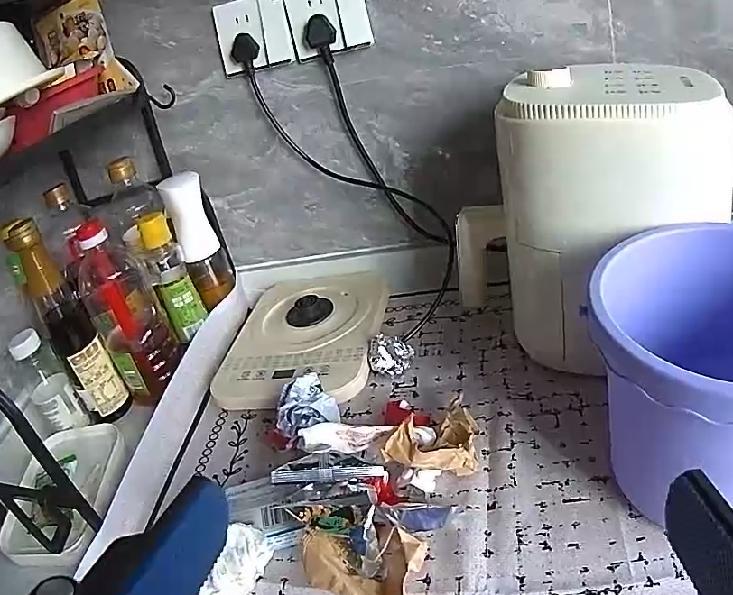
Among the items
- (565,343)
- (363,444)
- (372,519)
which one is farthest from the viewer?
(565,343)

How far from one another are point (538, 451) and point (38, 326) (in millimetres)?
553

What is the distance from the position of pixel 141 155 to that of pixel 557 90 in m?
0.518

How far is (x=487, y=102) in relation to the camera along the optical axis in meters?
0.582

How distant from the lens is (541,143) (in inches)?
15.23

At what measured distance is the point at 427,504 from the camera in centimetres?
41.4

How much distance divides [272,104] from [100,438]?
42.6cm

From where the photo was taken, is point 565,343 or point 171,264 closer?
point 565,343

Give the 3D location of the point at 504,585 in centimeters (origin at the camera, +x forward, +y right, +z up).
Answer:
(33.5, 8.9, -19.8)

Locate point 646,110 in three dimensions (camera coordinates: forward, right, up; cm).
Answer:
(34.1, 19.4, 13.6)

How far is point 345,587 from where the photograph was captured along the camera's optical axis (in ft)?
1.071

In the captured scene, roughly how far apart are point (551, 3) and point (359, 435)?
47.5 centimetres

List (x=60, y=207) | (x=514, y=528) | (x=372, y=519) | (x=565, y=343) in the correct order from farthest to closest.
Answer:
(x=60, y=207) → (x=565, y=343) → (x=514, y=528) → (x=372, y=519)

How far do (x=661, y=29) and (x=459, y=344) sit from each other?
419 millimetres

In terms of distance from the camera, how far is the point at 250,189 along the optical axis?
687 mm

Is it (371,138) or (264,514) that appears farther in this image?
(371,138)

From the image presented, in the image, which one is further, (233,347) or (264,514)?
(233,347)

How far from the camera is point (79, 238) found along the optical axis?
0.535m

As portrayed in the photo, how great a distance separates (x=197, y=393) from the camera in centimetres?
60.4

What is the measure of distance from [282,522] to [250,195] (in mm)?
425

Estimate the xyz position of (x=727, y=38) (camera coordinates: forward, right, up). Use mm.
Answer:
(479, 393, 302)

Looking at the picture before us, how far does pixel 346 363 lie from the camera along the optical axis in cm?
55.0

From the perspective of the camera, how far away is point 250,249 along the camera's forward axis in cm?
73.4
